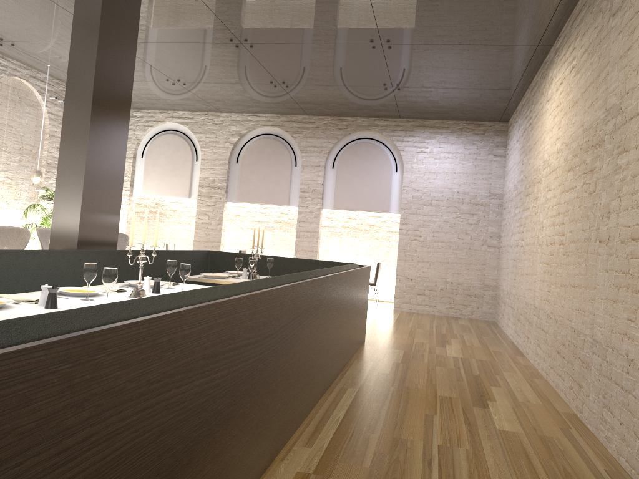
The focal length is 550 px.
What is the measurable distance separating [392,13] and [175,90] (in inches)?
216

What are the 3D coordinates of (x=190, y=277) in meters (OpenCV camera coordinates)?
(-1.35, 0.64, 5.79)

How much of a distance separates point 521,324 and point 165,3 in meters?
6.13

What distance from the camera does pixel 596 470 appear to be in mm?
3345

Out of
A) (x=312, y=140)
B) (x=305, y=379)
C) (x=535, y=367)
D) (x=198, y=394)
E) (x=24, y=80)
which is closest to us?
(x=198, y=394)

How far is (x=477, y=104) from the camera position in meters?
9.67

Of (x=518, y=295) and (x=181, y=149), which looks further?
(x=181, y=149)

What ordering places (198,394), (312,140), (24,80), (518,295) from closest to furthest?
(198,394)
(518,295)
(24,80)
(312,140)

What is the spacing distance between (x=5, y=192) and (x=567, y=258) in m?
8.55

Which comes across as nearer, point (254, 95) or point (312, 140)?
point (254, 95)

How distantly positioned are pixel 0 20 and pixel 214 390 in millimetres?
7385

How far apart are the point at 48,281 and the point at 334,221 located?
29.0ft

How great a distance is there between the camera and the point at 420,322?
9.55m

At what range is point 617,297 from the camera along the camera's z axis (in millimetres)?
3764

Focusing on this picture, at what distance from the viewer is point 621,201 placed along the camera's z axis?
3.82 meters

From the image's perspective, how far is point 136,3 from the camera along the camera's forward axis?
6.16m

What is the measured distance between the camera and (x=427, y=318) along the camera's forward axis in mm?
10155

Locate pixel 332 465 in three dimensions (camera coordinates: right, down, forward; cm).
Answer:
(8, 140, 309)

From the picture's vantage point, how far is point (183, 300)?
2.13m

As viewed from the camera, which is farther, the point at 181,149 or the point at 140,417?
the point at 181,149

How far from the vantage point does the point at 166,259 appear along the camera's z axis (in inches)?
249

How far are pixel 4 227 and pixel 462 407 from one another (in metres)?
6.91

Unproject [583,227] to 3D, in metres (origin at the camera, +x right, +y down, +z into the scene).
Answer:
(2.27, 0.10, 4.75)
